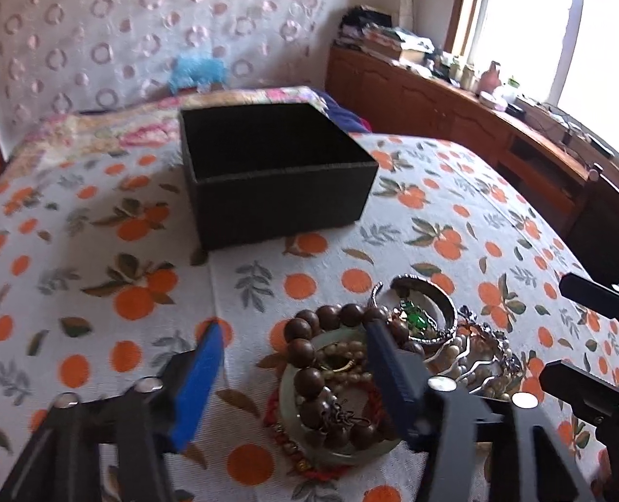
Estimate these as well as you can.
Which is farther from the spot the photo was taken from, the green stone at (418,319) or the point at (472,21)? point at (472,21)
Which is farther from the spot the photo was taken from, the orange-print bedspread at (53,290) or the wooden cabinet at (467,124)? wooden cabinet
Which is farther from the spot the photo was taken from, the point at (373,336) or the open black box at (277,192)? open black box at (277,192)
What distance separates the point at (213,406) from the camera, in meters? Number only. 0.128
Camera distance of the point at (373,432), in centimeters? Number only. 11.9
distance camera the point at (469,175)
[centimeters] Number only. 35.8
